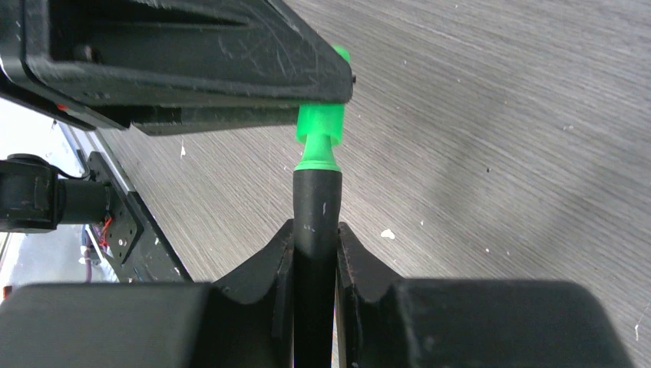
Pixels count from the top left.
the black pen at (316, 199) vs the surface at (506, 22) farther: The surface at (506, 22).
nearer of the surface at (480, 82) and the surface at (255, 138): The surface at (480, 82).
proximity winner the surface at (368, 225) vs the surface at (593, 206): The surface at (593, 206).
d_depth(the surface at (546, 92), the surface at (306, 255)): 9.2 cm.
d(the surface at (255, 138), the black pen at (316, 199)): 24.4 cm.
